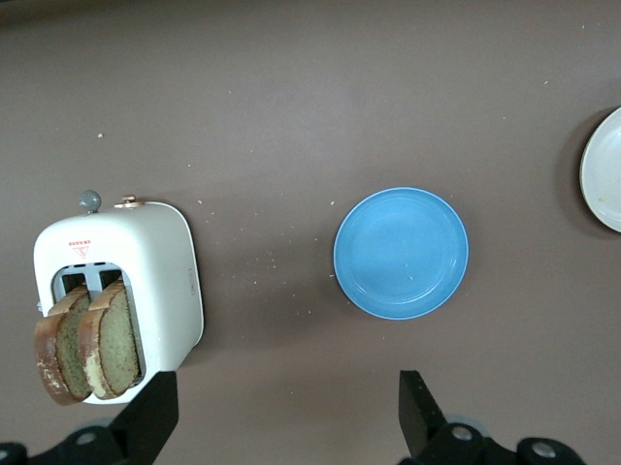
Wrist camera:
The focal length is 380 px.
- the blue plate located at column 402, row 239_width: 19.8 centimetres
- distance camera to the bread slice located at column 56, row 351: 35.6 centimetres
